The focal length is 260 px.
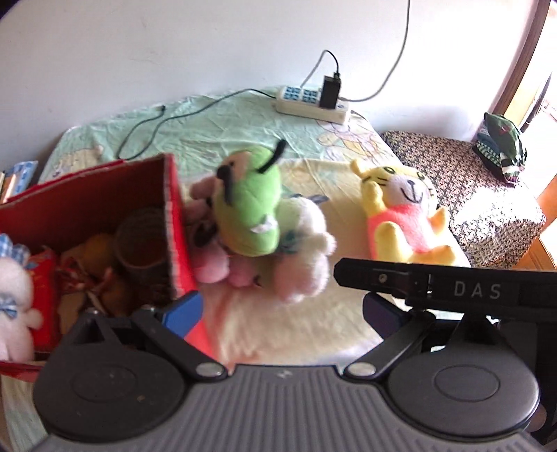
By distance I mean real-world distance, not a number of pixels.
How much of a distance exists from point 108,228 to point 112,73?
17.08 inches

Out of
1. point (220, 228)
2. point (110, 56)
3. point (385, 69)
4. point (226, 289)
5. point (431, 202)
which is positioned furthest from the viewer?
point (385, 69)

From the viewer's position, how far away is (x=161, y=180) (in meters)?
0.242

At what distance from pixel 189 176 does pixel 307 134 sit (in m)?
0.245

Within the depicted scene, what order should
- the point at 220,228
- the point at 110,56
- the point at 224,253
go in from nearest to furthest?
the point at 220,228 → the point at 224,253 → the point at 110,56

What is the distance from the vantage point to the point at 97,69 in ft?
1.257

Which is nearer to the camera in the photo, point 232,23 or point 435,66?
point 232,23

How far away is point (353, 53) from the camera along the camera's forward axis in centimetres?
57.0

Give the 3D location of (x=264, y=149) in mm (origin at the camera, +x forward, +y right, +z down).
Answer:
(269, -25, -87)

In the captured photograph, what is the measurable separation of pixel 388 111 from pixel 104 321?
928 mm

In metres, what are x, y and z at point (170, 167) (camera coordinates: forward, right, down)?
(0.217, -0.107, -0.058)

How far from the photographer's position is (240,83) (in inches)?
22.28

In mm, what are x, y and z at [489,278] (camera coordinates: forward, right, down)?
(76, 78, 18)

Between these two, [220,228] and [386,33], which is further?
[386,33]

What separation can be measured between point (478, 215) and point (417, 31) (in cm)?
58.9

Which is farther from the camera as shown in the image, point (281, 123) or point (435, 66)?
point (435, 66)

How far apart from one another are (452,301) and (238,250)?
177mm

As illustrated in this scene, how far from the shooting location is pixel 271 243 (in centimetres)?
22.8

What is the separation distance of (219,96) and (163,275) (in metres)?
0.488

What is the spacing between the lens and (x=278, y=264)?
27.6 cm

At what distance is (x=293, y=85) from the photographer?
61.4cm

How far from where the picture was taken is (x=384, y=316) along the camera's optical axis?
0.358ft

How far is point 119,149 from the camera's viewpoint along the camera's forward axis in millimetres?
415
